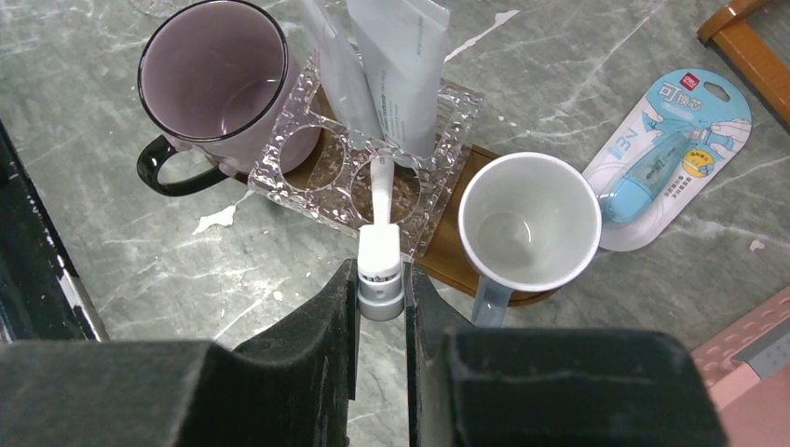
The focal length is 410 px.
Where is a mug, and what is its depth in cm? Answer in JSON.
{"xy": [218, 72], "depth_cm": 27.7}
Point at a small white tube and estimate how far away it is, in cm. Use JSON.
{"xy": [399, 25], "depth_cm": 14.2}
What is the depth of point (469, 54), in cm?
33.7
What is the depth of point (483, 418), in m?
0.03
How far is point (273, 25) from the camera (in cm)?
22.6
